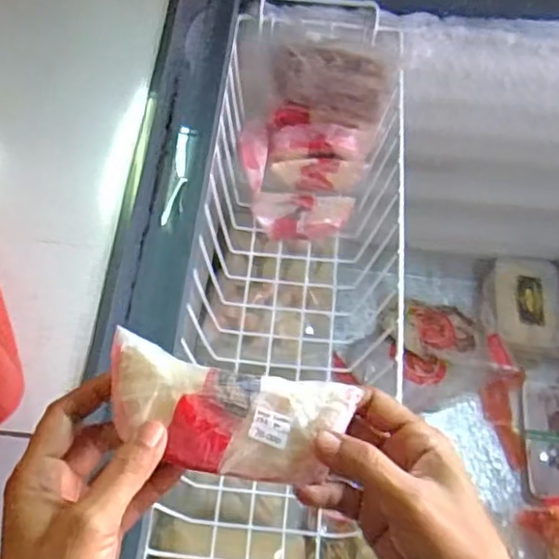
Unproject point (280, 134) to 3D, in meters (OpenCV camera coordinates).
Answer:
(0.002, -0.188, 0.841)

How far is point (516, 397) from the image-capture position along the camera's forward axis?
1297mm

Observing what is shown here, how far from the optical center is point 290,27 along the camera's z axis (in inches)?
30.21

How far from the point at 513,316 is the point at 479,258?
0.424 ft

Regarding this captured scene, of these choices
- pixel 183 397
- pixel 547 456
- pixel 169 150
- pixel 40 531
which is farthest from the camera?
pixel 547 456

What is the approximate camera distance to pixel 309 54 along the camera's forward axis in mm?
758

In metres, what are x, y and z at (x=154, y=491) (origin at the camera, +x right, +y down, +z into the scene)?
(-0.069, 0.117, 0.355)

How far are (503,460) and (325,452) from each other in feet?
3.46

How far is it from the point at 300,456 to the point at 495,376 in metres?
1.04

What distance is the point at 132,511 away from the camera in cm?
34.8

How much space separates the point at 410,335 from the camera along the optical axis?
124.3 cm

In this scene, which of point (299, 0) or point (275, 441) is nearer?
point (275, 441)

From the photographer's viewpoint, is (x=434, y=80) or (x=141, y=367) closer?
(x=141, y=367)

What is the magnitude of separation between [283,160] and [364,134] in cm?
11.0

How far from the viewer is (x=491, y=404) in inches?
50.70

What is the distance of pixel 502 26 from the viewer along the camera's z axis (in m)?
0.79

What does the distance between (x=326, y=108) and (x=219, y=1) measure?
18.3 centimetres

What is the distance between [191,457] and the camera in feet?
1.08

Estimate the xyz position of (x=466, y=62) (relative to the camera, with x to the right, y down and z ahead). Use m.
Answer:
(0.237, -0.275, 0.827)

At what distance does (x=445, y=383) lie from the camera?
1.30 m

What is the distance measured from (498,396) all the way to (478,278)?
0.25 m

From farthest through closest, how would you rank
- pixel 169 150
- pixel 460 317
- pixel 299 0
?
pixel 460 317, pixel 299 0, pixel 169 150

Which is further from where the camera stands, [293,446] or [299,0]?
[299,0]
